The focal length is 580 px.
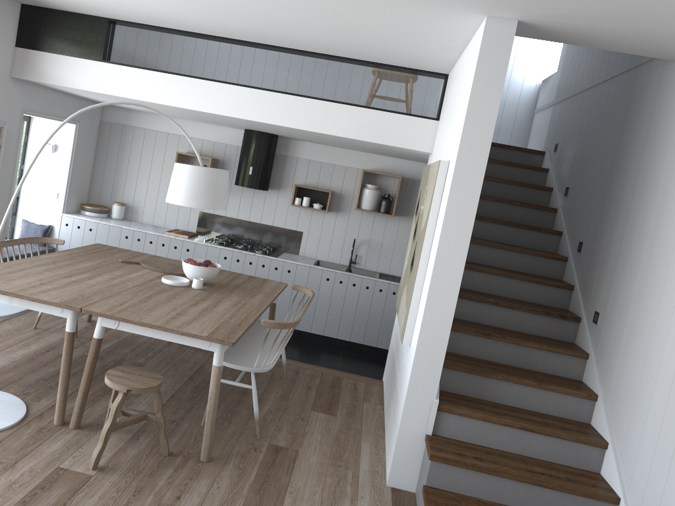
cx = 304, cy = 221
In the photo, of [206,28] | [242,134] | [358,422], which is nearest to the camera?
[358,422]

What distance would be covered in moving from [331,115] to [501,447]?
3030mm

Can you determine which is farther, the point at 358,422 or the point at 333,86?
the point at 333,86

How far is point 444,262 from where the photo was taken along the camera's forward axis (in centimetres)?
343

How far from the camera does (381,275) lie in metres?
6.89

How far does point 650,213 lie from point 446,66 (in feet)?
6.61

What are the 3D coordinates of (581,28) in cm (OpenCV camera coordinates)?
(153, -107, 322)

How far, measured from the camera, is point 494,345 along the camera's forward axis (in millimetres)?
3979

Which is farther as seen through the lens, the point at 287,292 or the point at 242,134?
the point at 242,134

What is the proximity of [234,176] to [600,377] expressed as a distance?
4.79m

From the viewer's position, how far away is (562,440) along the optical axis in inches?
135

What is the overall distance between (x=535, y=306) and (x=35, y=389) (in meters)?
3.58

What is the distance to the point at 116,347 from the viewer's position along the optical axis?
502 cm

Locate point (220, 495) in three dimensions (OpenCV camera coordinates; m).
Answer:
(-0.44, 1.47, 3.13)

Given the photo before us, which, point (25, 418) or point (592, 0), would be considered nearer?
point (592, 0)

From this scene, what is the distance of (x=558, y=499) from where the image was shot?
3.18 metres

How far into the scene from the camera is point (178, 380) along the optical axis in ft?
15.0

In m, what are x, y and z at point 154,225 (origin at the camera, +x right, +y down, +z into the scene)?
(-1.91, 0.05, 7.47)

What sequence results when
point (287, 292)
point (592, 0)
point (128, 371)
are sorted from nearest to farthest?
point (592, 0), point (128, 371), point (287, 292)

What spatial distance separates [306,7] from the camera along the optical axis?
3.84m

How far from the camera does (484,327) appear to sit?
4.12m

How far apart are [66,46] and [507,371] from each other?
4.75 meters

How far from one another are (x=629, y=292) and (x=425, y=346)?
51.1 inches
